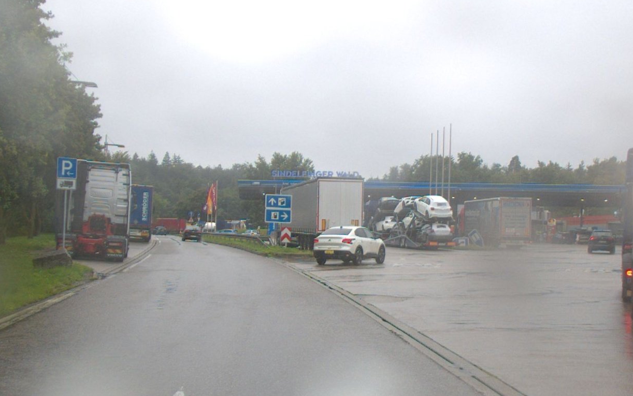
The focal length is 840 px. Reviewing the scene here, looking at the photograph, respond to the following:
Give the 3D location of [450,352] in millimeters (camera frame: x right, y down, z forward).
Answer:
(1688, 1855, 10448)

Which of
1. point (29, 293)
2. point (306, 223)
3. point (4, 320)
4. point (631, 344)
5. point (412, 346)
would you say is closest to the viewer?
point (631, 344)

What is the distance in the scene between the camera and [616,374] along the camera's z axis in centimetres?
883

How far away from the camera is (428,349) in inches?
422

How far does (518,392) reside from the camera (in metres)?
7.82

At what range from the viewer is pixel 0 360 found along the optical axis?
9548 millimetres

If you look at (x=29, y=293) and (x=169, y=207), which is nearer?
(x=29, y=293)

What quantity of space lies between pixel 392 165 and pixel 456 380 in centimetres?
3704

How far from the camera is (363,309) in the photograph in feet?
52.2

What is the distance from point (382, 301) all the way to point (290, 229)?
26530mm

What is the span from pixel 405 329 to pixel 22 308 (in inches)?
279

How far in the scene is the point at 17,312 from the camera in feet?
47.7

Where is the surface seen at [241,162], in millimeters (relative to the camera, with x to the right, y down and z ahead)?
(-4202, -1894, 47459)

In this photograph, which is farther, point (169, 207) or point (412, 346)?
point (169, 207)

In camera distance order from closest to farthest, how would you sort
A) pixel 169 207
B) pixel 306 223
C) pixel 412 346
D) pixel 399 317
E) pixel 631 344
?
pixel 631 344
pixel 412 346
pixel 399 317
pixel 306 223
pixel 169 207

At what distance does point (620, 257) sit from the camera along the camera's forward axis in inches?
402

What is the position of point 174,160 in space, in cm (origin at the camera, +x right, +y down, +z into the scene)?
(-1052, -264, 6271)

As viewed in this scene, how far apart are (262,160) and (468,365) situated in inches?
1519

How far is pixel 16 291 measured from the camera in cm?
1759

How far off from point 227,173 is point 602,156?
3812cm

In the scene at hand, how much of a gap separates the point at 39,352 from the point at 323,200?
35.0m

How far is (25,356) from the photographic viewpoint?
9837 millimetres

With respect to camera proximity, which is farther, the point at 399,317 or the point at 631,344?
the point at 399,317
